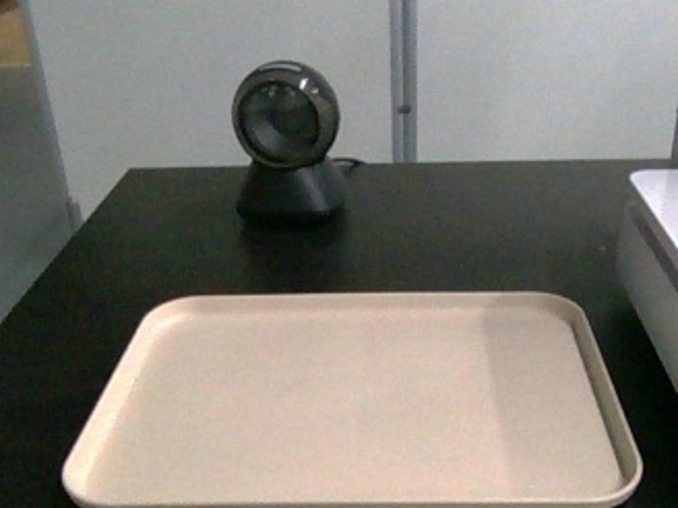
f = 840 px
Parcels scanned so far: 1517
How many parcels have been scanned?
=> 1517 parcels
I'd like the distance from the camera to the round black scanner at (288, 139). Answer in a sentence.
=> The depth is 73.3 cm.
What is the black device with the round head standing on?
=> It is standing on the dark table.
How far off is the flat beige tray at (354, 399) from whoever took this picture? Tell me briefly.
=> 49.8 cm.
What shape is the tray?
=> Rectangular with rounded corners
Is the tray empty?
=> Yes, there is nothing on the tray.
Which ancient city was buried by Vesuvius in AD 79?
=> Pompeii
